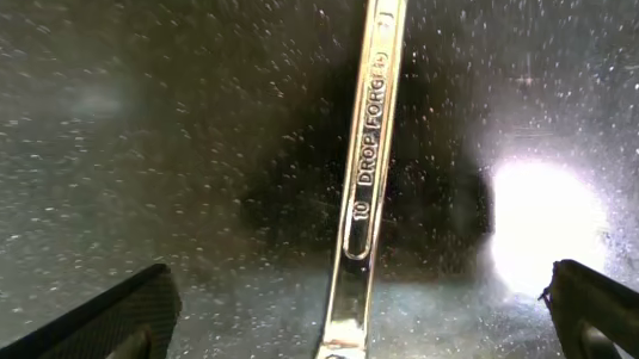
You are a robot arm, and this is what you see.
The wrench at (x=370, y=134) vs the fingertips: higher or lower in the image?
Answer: higher
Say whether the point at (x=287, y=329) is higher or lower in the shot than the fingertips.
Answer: lower
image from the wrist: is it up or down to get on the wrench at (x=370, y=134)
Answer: up
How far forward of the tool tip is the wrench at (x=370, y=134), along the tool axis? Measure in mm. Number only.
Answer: 36
